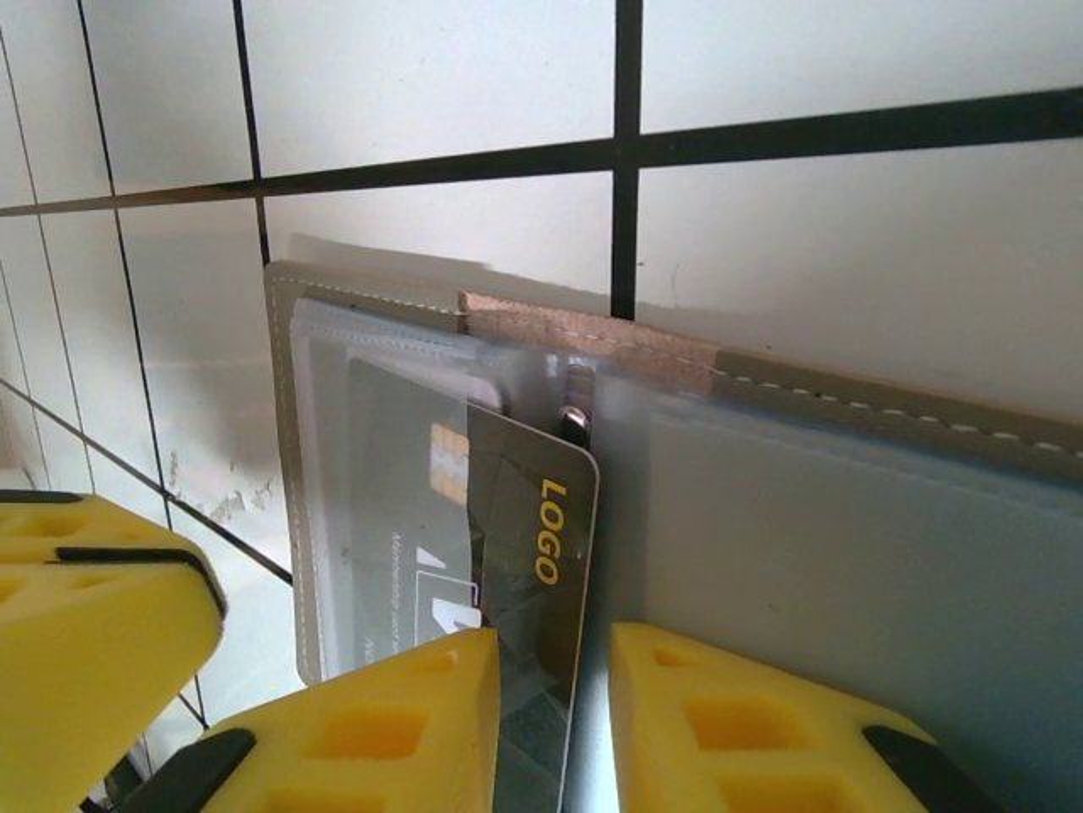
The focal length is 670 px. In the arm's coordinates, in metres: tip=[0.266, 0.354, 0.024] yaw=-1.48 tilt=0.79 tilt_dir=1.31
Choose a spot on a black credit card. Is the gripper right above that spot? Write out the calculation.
Black credit card: at (471, 507)
Where the gripper would land: (561, 657)
Offset right in the image: about -0.016 m
Offset up in the image: about 0.019 m
Image right, in the arm's axes = (cos(yaw), sin(yaw)) = (cos(-1.48), sin(-1.48)) = (0.091, -0.996)
Image up, in the arm's axes = (-sin(yaw), cos(yaw)) = (0.996, 0.091)
Move = offset right * image right + offset up * image up = -0.016 * (0.091, -0.996) + 0.019 * (0.996, 0.091) = (0.017, 0.018) m
Goal = tip + move = (0.266, 0.354) + (0.017, 0.018) = (0.283, 0.372) m
Distance to move = sqrt(0.017^2 + 0.018^2) = 0.025 m
Lined up (within 0.02 m)? 0.025 >= 0.02, so no
